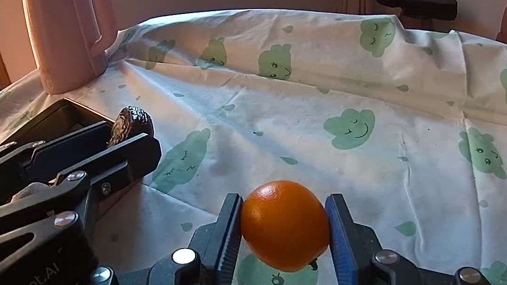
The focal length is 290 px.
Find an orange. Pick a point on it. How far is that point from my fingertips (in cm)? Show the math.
Where the fingertips would meet: at (284, 206), depth ~ 12.9 cm
Orange: at (285, 224), depth ~ 10.2 cm
Forward = object depth - fingertip depth = 10.2 - 12.9 = -2.7 cm
Right of the fingertips ~ 0.0 cm
Down from the fingertips ~ -0.1 cm
Total distance = sqrt(forward**2 + right**2 + down**2) = sqrt((-2.7)**2 + 0.0**2 + (-0.1)**2) = 2.7 cm
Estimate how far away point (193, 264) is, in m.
0.074
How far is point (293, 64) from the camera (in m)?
0.326
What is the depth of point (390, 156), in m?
0.215
